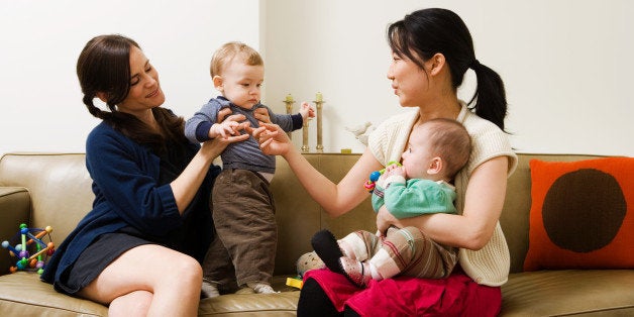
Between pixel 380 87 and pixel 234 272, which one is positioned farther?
pixel 380 87

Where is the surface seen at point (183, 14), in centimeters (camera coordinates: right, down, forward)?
(-61, -66, 271)

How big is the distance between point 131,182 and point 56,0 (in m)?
1.36

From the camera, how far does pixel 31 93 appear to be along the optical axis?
2742 mm

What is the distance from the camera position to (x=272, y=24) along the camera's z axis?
3.12m

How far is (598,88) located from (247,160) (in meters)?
2.02

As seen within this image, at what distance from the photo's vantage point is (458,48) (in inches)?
66.3

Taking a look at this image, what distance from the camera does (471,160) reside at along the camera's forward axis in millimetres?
1631

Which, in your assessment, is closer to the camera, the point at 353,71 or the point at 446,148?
the point at 446,148

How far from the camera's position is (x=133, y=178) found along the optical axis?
1.83 metres

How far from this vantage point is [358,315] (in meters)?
1.44

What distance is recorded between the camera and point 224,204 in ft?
6.58

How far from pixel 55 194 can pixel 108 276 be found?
80 centimetres

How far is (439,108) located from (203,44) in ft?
4.43

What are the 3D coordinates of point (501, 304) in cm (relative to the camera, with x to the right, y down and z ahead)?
(54, 42, 173)

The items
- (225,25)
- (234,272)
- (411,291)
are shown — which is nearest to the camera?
(411,291)

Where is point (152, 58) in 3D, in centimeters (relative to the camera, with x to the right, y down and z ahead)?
(-75, -46, 271)

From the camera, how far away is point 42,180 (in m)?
2.37

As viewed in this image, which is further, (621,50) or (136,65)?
(621,50)

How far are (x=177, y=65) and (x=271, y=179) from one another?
0.90m

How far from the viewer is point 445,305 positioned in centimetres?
148

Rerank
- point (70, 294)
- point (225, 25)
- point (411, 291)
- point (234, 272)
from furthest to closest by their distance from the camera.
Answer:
point (225, 25) → point (234, 272) → point (70, 294) → point (411, 291)

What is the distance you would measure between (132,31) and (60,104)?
1.57 ft
